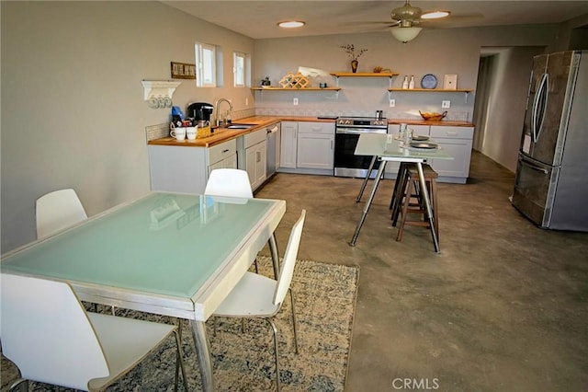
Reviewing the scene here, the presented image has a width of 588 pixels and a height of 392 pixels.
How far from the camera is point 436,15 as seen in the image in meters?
4.49

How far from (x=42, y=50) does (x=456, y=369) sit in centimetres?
294

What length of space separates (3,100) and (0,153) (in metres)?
0.29

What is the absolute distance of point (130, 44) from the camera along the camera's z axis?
324 centimetres

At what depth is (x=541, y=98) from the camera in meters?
3.93

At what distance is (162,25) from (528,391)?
3904mm

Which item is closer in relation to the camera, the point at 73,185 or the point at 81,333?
the point at 81,333

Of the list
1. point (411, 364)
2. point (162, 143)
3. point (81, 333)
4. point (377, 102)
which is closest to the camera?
point (81, 333)

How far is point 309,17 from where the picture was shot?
15.2 ft

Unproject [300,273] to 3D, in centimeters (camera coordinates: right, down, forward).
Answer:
(5, 57, 287)

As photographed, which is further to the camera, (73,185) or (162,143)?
(162,143)

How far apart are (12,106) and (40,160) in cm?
36

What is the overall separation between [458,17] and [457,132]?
147 cm

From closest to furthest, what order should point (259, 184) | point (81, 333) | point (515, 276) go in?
1. point (81, 333)
2. point (515, 276)
3. point (259, 184)

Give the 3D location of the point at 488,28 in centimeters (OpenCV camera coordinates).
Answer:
(275, -237, 557)

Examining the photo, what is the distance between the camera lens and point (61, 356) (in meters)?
1.19

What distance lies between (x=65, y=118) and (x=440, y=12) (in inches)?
154

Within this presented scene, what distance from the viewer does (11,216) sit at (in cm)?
227

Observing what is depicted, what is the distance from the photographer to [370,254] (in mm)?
3260

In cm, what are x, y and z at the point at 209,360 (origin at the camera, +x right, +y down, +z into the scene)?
(-28, 54, 130)

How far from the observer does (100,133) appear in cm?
296

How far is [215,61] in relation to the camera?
5109mm
